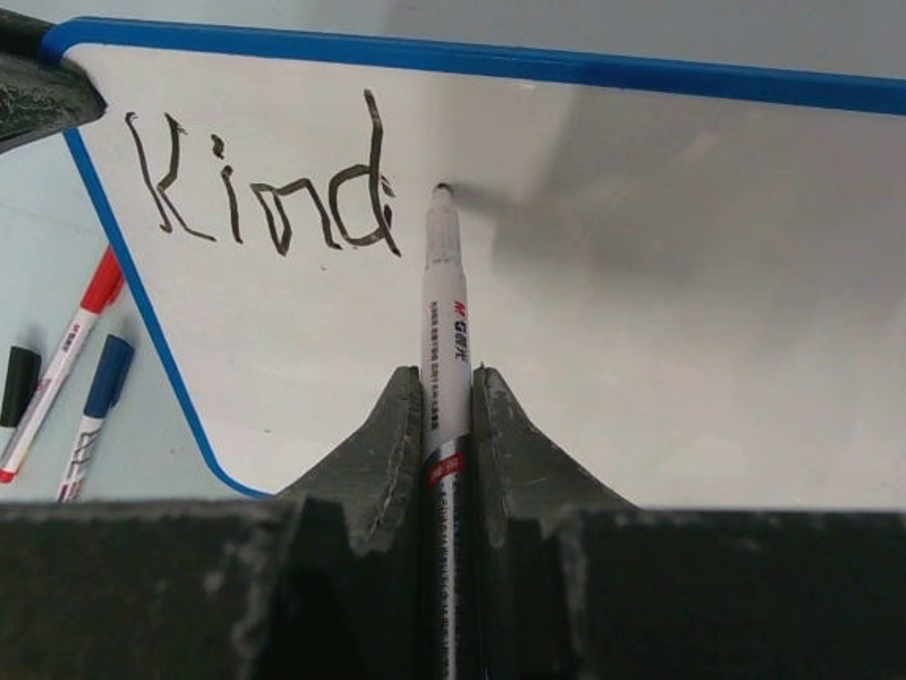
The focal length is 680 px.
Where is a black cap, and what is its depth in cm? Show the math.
Location: (22, 362)
Edge pixels: (13, 426), (27, 348)
Size in pixels = √((27 - 13)² + (426 - 348)²) = 79 px
Physical size ≈ 4.1 cm
Distance = focal length × physical size / size in pixels = 680 × 4.1 / 79 = 35.3 cm
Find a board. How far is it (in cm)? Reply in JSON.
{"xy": [791, 260], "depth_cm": 16.4}
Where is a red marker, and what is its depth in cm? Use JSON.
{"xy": [87, 309], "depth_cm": 35.2}
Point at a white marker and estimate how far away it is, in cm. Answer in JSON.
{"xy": [446, 362], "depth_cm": 13.3}
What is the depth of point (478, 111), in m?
0.161
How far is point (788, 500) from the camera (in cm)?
21.6
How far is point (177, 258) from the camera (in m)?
0.220
